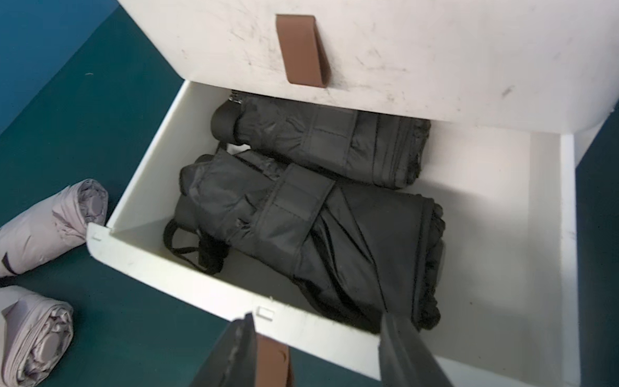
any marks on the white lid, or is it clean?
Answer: dark scuffs and smudges
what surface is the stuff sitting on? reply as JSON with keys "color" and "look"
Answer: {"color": "dark teal", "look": "plain, flat"}
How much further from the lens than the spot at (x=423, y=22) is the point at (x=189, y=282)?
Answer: 5.9 centimetres
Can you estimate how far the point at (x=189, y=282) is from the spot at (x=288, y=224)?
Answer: 6.0 centimetres
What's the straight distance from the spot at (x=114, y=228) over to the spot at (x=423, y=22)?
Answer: 20.8 centimetres
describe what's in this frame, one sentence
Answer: A gripper is over an open white box with a brown tab on its lid and two folded black umbrellas inside, with two rolled pale items lying to the left.
